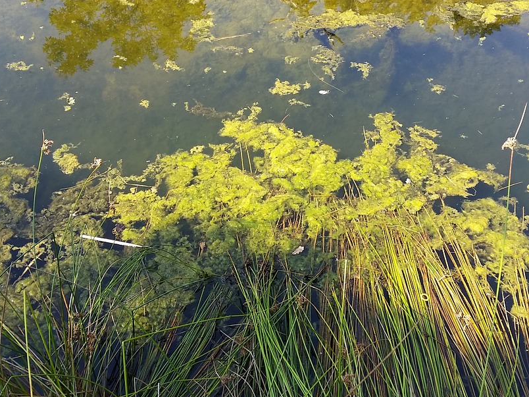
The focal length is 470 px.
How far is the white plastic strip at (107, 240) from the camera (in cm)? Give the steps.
Edges: (80, 236), (142, 247)
True size ~ 30.1 cm
Size in the image = sqrt((142 - 80)**2 + (247 - 236)**2) = 63 px
Distance from the camera = focal length * true size / size in the image = 470 * 30.1 / 63 = 224.6 cm
